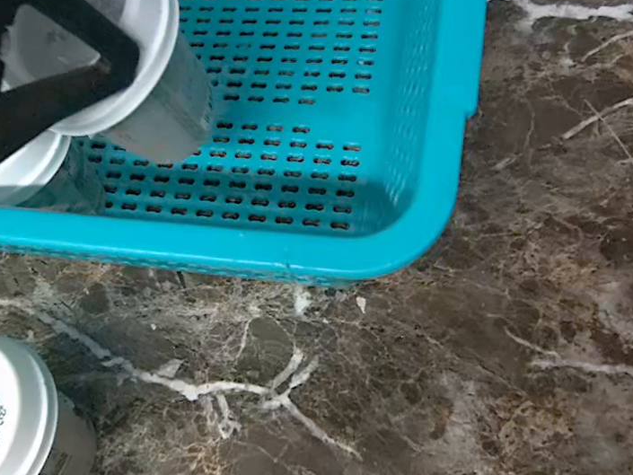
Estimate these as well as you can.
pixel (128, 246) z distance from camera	21.3 centimeters
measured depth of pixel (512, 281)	30.2 centimeters
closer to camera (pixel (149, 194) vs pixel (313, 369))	Pixel (313, 369)
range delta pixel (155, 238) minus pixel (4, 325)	-11.4 centimeters
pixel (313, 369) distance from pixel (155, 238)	11.6 centimeters
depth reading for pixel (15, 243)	22.3 centimeters
